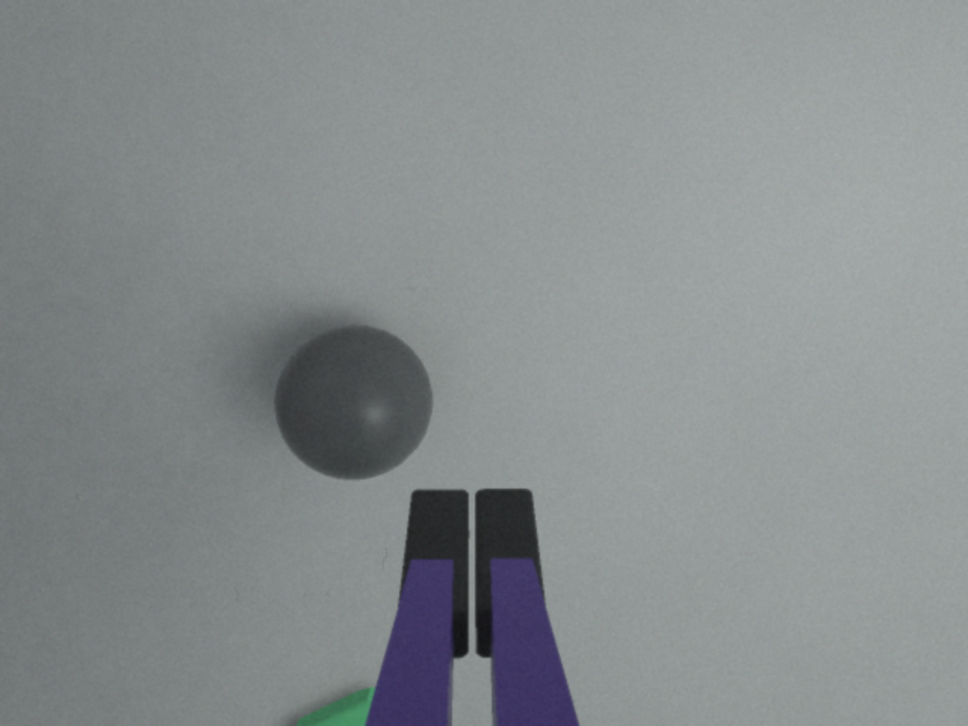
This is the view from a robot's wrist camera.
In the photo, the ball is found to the left of the gripper.
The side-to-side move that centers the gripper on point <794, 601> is 4.4 inches to the right.
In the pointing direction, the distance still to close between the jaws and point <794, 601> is 2.1 inches.
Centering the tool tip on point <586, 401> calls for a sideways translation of 1.4 inches to the right.
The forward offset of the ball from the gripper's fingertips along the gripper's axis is 1.7 inches.
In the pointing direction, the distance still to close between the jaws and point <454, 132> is 3.7 inches.
